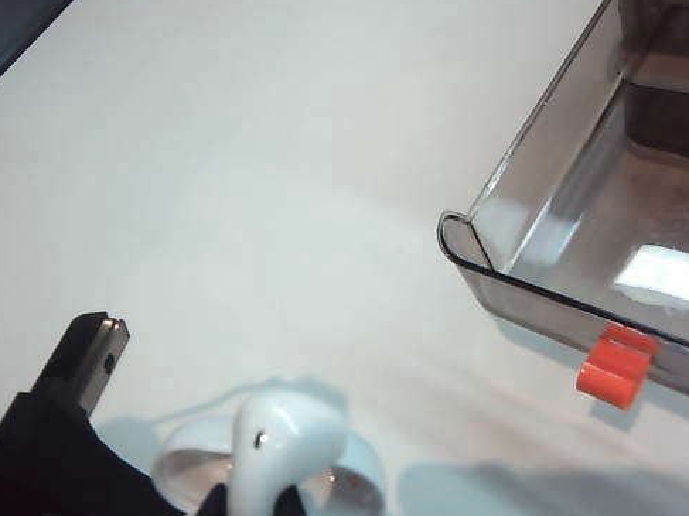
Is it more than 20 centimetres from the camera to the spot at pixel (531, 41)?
Yes.
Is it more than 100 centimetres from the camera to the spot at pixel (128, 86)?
No.
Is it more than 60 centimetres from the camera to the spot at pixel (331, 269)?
No.
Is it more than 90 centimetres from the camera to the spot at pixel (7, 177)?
No.
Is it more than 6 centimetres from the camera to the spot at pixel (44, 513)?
Yes.
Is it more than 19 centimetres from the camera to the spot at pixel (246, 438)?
No.
